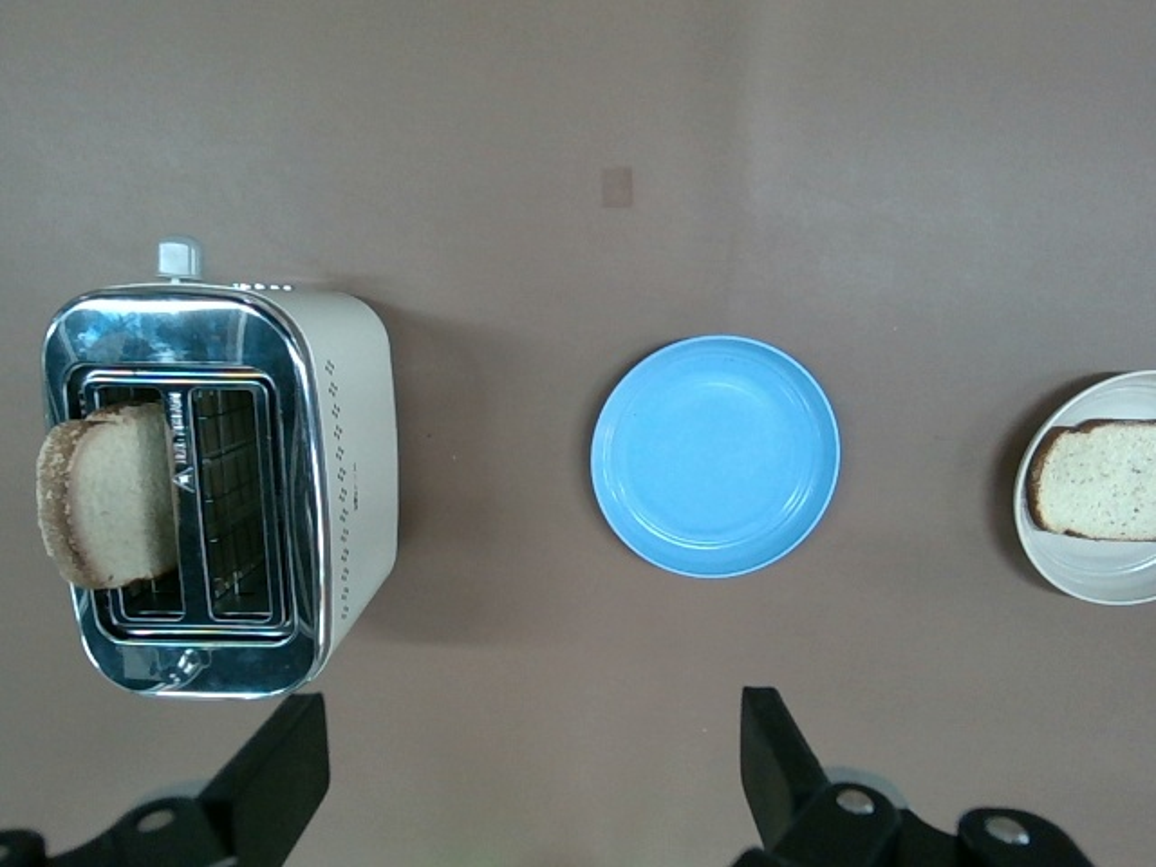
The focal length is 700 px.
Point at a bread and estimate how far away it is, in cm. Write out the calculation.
Location: (105, 461)
Edges: (100, 410), (110, 587)
Size in pixels = sqrt((110 - 100)^2 + (587 - 410)^2) = 177 px
Physical size ≈ 9.7 cm
Distance from the camera = focal length * physical size / size in pixels = 700 * 9.7 / 177 = 38.4 cm
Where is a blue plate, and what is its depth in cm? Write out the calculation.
Location: (716, 434)
Edges: (591, 456), (839, 456)
Size in pixels = 839 - 591 = 248 px
Physical size ≈ 19.9 cm
Distance from the camera = focal length * physical size / size in pixels = 700 * 19.9 / 248 = 56.2 cm
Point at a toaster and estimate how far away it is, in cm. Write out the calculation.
Location: (271, 374)
Edges: (220, 286), (220, 696)
Size in pixels = 696 - 286 = 410 px
Physical size ≈ 24.6 cm
Distance from the camera = focal length * physical size / size in pixels = 700 * 24.6 / 410 = 42.0 cm
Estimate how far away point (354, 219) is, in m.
0.541
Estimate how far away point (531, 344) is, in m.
0.562
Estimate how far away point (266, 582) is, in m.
0.438
